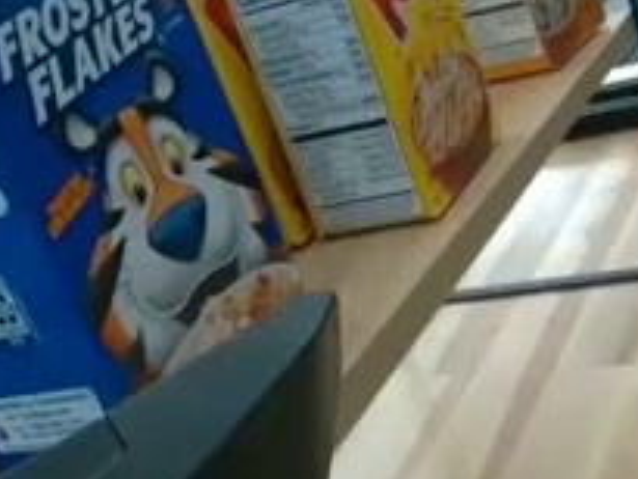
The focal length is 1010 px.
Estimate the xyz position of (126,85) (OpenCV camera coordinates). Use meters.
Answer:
(-0.039, -0.032, 0.217)

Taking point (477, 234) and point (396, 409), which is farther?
point (396, 409)

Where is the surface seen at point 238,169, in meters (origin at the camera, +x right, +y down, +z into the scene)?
(-0.018, -0.017, 0.245)

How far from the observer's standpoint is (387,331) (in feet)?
0.836

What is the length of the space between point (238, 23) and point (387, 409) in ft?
0.906

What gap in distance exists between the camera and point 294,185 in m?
0.317

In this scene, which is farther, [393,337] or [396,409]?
[396,409]

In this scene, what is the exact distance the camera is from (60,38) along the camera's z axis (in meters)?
0.202

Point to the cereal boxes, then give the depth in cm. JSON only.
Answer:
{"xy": [113, 132], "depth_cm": 21.2}

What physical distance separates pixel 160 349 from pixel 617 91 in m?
0.664

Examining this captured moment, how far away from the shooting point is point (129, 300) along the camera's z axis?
20.9 cm

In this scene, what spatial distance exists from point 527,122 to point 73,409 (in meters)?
0.213

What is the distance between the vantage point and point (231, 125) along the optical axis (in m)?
0.248

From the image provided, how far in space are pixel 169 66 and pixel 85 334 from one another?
0.064m

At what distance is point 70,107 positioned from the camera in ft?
0.665

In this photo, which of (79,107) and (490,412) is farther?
(490,412)

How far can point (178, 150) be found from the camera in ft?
0.749

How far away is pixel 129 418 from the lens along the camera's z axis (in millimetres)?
80
